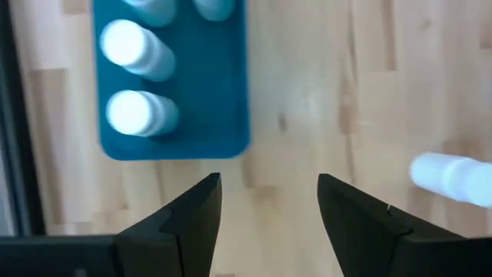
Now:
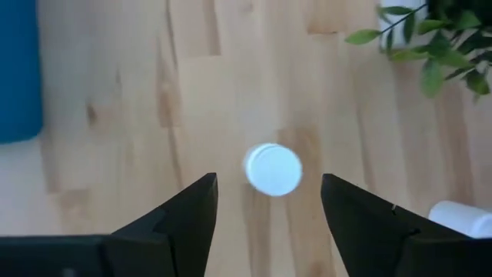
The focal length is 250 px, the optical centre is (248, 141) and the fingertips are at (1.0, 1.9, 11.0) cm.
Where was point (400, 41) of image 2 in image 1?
out of view
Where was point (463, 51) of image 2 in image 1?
out of view
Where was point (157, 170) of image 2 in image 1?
[335, 171]
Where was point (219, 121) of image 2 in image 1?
[391, 129]
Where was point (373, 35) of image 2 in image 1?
out of view
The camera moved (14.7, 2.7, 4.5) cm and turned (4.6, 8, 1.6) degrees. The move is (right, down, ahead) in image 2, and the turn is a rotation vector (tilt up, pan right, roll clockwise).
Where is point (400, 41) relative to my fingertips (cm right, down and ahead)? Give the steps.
In image 1: out of view, so can't triangulate
Depth by eye ≈ 22.6 cm
Right of the camera ≈ 14.0 cm
Down from the camera ≈ -9.1 cm
From the fingertips = (right, down, depth) − fingertips = (14.0, -9.1, 22.6) − (1.0, 1.9, 11.0) = (13.0, -11.0, 11.6) cm
Between the fingers? no
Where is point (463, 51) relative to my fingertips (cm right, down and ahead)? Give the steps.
In image 1: out of view, so can't triangulate
Depth by eye ≈ 19.5 cm
Right of the camera ≈ 17.1 cm
Down from the camera ≈ -7.1 cm
From the fingertips = (right, down, depth) − fingertips = (17.1, -7.1, 19.5) − (1.0, 1.9, 11.0) = (16.1, -9.0, 8.5) cm
Between the fingers? no
